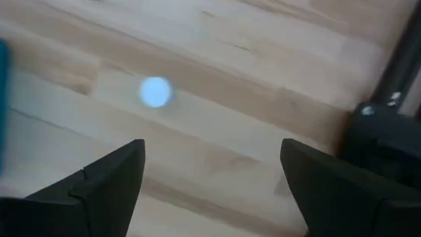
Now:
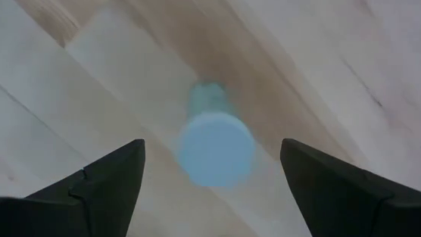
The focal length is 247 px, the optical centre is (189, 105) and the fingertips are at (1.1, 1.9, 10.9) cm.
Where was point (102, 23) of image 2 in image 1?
[102, 77]
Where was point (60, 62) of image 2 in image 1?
[92, 104]
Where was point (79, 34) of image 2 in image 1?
[94, 86]
